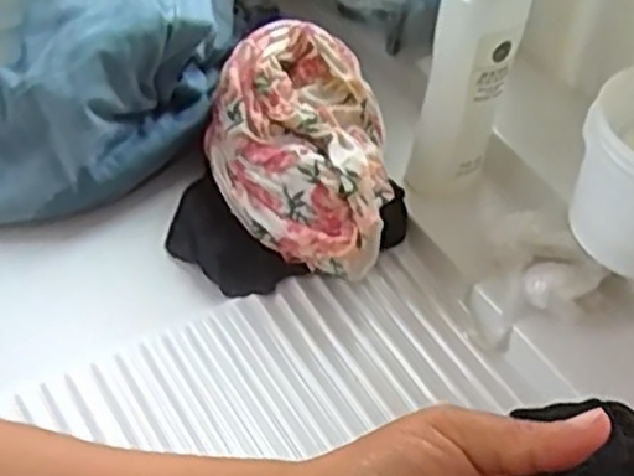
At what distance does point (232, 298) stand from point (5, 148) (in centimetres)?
20.4

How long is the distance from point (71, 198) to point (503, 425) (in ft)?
1.426

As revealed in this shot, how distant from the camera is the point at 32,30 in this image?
71.5cm

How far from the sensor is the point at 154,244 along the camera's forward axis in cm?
66.3

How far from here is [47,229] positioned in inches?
25.87

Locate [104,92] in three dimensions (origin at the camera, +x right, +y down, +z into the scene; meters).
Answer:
(-0.151, -0.104, 0.624)

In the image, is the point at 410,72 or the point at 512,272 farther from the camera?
the point at 410,72

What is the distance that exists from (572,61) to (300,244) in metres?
0.299

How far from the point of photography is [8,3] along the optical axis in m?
0.854

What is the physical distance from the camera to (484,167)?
27.62 inches

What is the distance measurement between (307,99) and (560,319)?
24.1cm

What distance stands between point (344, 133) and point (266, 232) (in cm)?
8.9

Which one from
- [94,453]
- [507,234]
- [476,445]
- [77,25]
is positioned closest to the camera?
[476,445]

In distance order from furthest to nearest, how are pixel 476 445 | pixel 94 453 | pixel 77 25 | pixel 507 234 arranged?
1. pixel 77 25
2. pixel 507 234
3. pixel 94 453
4. pixel 476 445

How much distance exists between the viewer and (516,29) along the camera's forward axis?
587 millimetres

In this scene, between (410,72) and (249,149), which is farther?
(410,72)

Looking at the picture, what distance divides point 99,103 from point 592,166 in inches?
13.52

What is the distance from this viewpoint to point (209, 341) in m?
0.605

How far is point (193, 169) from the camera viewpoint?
699mm

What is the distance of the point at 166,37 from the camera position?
648 mm

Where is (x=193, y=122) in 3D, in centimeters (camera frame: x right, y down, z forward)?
(-9.7, -9.1, 68.5)

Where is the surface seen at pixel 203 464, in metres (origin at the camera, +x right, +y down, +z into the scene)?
(-0.042, 0.083, 0.316)
